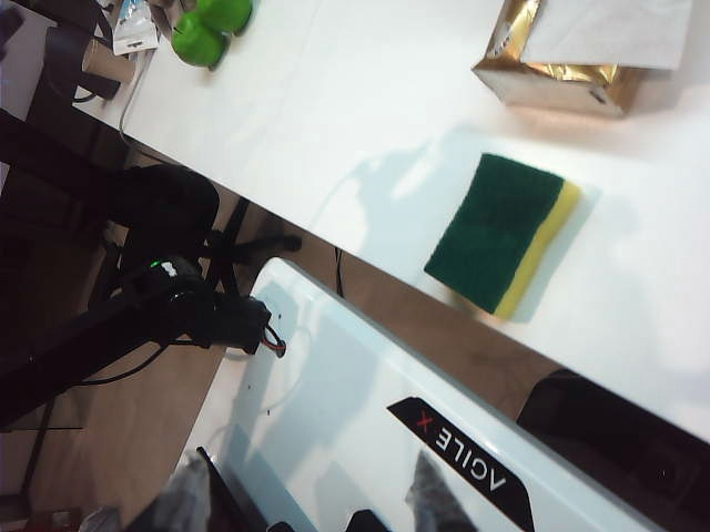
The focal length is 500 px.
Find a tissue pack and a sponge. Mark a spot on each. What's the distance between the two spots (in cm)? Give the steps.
Tissue pack: at (597, 89), depth ≈ 30.6 cm
Sponge: at (516, 205), depth ≈ 34.7 cm
Offset across the image ≈ 7.4 cm
Depth offset = 34.7 − 30.6 = 4.1 cm
Straight-line distance = √(offset across the image² + depth offset²) = √(7.4² + 4.1²) = 8.5 cm
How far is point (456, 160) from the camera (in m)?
0.43
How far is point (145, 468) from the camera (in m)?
2.59
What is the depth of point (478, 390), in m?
1.28
